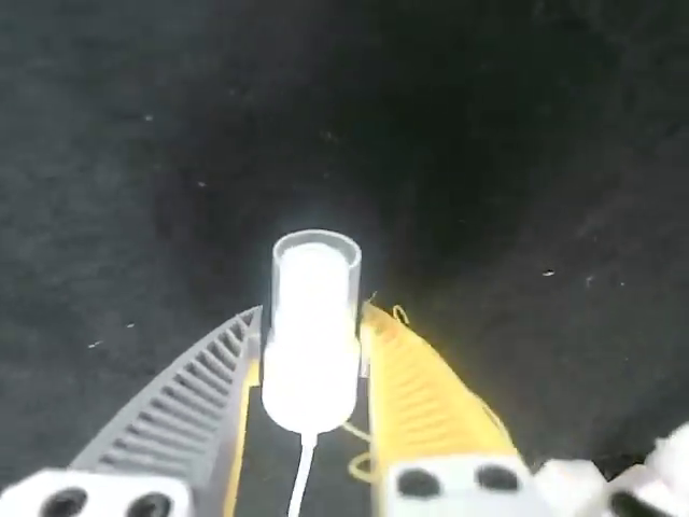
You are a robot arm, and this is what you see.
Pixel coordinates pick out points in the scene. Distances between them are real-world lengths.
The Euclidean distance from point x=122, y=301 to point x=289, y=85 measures 63 millimetres.
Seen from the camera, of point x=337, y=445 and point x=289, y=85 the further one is point x=337, y=445.
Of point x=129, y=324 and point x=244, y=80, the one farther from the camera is point x=129, y=324.
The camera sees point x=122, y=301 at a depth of 115 millimetres.
